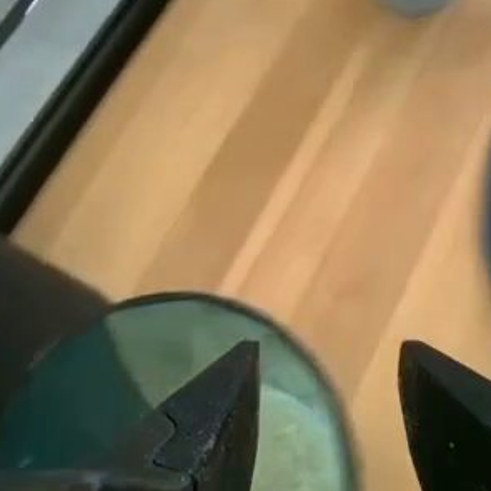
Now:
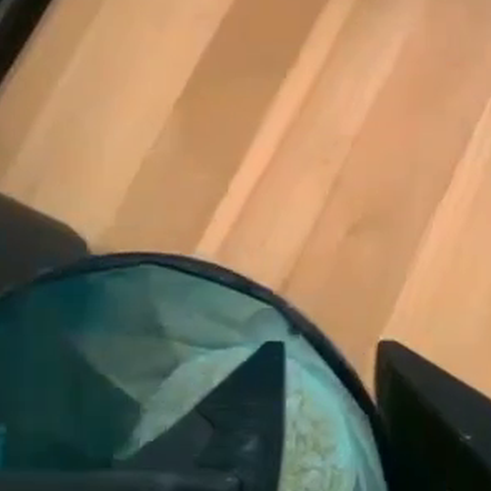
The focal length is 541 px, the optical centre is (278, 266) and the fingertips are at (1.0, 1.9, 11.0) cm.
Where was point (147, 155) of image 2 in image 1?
[166, 236]
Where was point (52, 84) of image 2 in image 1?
[92, 176]
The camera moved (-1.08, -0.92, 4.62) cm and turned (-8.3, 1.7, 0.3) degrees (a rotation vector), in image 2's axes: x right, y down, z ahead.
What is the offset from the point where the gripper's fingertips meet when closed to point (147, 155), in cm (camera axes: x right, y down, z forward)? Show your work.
In image 1: (166, 236)
Lens distortion: small
With the camera's turn undone = (166, 236) rotated by (8.3, -1.7, -0.3) degrees = (146, 156)
Disparity in x = 146 - 147 = -1 px, too small to triangulate
Depth by eye: about 27.2 cm
Right of the camera = (x - centre x) * depth / focal length = (147 - 278) * 27.2 / 541 = -6.6 cm
Down from the camera = (y - centre y) * depth / focal length = (155 - 266) * 27.2 / 541 = -5.6 cm
From the fingertips = (right, down, depth) - fingertips = (-6.6, -5.6, 27.2) - (1.0, 1.9, 11.0) = (-7.6, -7.5, 16.2) cm
Is that point where the fingertips would close? no
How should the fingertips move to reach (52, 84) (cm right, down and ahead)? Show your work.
In image 1: (92, 176)
Lens distortion: small
With the camera's turn undone = (92, 176) rotated by (8.3, -1.7, -0.3) degrees = (66, 92)
Disparity in x = 66 - 52 = 14 px
Pixels from centre = 66 - 278 = -212 px
Depth = (focal length * move right - pixels from centre * move ahead) / disparity = (541 * (-1.08) - (-212) * 4.62) / 14 = (-584.28 - (-979.44)) / 14 = 395.16 / 14 = 28.2 cm
Right of the camera: about -11.9 cm
Down from the camera: about -9.6 cm
From the fingertips = (right, down, depth) - fingertips = (-11.9, -9.6, 28.2) - (1.0, 1.9, 11.0) = (-12.9, -11.5, 17.2) cm
Is that point where the fingertips would close? no
